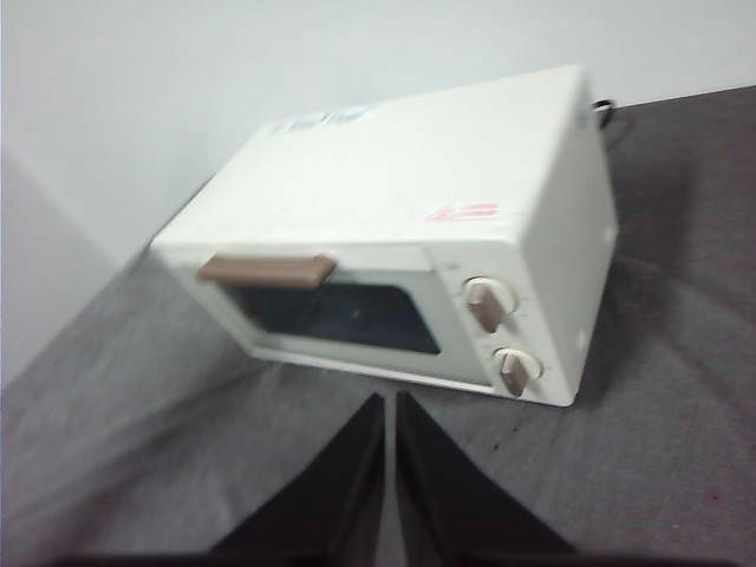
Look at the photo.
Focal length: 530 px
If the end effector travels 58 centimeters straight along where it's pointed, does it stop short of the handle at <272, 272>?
No
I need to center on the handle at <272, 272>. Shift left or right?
left
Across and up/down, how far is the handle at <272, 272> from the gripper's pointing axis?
Left 9.0 centimeters, down 7.0 centimeters
